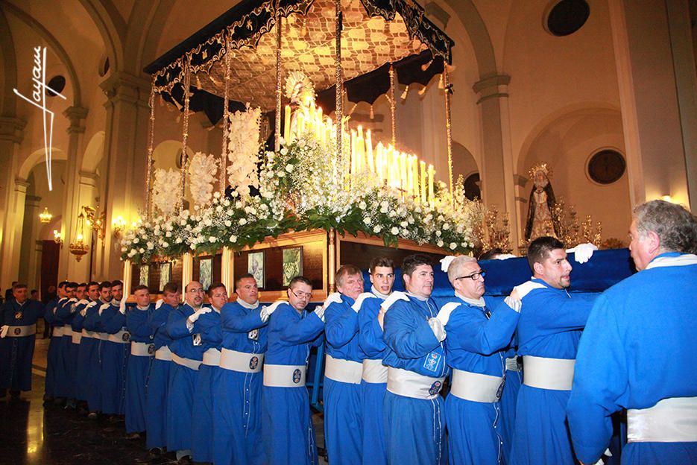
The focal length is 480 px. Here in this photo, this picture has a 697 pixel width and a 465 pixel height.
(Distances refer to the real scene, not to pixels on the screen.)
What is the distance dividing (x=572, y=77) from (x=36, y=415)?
1600cm

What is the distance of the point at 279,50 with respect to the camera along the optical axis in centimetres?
707

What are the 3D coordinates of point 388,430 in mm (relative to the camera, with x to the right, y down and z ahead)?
(303, 1488, 3631)

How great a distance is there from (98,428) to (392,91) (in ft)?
24.7

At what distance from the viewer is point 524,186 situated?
1550cm

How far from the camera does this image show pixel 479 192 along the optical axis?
18.8 metres

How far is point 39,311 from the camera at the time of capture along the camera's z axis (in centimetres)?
1016

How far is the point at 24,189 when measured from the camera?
20984mm

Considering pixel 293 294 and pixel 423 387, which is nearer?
pixel 423 387

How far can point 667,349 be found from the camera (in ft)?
6.75

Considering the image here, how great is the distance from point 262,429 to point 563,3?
1618 cm

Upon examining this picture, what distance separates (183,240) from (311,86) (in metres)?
3.60

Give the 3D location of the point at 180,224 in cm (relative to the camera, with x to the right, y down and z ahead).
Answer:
(-267, -12, 764)

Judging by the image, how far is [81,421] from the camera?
771 centimetres

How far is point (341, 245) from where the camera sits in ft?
18.9

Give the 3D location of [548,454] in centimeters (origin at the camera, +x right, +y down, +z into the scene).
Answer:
(131, 146, 317)

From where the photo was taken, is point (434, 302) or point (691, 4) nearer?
point (434, 302)

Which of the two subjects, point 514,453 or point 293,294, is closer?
point 514,453

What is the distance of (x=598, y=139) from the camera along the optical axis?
57.2ft

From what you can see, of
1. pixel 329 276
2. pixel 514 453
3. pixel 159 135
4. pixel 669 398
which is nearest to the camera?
pixel 669 398

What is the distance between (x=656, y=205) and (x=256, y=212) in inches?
187

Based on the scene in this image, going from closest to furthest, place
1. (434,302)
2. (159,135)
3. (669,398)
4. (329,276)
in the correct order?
(669,398) → (434,302) → (329,276) → (159,135)

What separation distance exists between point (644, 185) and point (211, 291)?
26.5 ft
